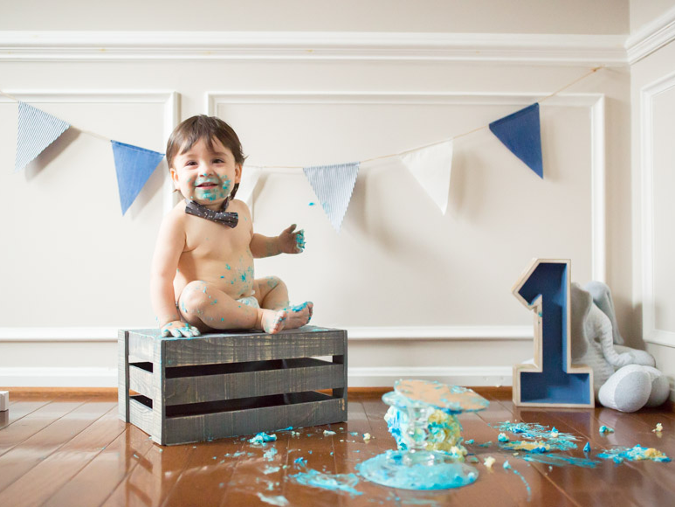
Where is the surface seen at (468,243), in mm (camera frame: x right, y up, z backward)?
(514, 39, -2244)

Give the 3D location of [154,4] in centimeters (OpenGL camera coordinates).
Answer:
(-72, 98, -222)

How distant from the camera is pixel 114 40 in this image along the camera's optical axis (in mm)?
2173

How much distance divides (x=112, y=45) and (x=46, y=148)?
47cm

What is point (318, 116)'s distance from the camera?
7.33 ft

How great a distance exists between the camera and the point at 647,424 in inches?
67.6

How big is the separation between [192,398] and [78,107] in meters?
1.35

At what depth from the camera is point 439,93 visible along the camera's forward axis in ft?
7.34

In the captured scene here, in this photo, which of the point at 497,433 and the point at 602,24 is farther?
the point at 602,24

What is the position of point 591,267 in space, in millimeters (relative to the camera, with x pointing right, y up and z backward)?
(1001, -57, -2263)

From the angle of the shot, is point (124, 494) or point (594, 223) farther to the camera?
point (594, 223)

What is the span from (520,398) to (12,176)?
2058 mm

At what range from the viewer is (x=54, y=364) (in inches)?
85.2

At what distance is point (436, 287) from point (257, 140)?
0.91 m

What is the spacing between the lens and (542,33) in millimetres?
2273

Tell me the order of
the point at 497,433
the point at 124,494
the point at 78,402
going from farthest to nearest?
the point at 78,402 > the point at 497,433 > the point at 124,494

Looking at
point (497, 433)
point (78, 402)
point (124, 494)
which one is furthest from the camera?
point (78, 402)

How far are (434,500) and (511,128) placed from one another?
156 cm

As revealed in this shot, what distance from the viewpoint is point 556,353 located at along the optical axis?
6.56ft

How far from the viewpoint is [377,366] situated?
221 cm

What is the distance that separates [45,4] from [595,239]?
2.35 meters

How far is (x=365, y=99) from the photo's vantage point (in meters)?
2.24

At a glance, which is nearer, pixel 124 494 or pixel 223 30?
pixel 124 494
